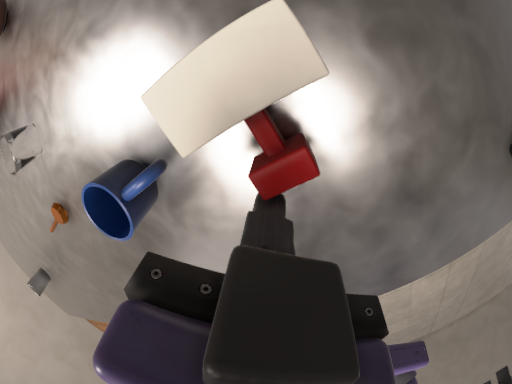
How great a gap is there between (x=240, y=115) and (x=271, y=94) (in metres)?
0.020

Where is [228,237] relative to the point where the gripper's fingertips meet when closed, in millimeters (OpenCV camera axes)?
(-37, 35, 55)

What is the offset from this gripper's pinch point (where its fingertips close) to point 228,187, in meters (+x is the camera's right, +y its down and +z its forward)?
(-0.032, -0.016, 0.024)

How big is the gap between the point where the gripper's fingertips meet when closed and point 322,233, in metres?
0.073

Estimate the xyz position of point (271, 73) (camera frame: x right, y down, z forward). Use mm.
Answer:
(8, -60, 96)

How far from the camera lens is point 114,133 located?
0.165 m

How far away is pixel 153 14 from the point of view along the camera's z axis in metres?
0.109

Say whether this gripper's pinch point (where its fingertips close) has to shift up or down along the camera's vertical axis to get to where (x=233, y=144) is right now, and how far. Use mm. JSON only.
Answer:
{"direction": "up", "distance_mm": 48}

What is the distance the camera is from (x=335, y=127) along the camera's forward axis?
14.4 cm

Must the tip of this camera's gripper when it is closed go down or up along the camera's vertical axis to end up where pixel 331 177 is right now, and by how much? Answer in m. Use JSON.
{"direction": "up", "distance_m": 0.023}

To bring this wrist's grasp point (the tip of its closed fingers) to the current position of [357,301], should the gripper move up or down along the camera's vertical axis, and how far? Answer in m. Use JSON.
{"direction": "down", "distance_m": 0.031}

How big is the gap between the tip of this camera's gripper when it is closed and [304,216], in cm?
4.8

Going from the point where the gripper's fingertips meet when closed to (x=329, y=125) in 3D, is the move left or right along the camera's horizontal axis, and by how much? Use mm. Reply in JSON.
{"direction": "right", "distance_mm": 45}

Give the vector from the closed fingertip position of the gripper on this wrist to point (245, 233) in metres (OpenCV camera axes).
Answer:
(-0.014, 0.009, -0.051)

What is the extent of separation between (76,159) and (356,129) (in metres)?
0.291

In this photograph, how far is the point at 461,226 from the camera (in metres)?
0.172

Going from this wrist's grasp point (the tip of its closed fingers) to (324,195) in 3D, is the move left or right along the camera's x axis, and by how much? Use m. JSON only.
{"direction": "right", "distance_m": 0.050}

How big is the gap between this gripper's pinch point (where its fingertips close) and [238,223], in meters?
0.054

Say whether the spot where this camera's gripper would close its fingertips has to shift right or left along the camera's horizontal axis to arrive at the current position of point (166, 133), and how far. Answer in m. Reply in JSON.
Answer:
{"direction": "left", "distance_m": 0.064}

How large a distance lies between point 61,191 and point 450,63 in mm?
469
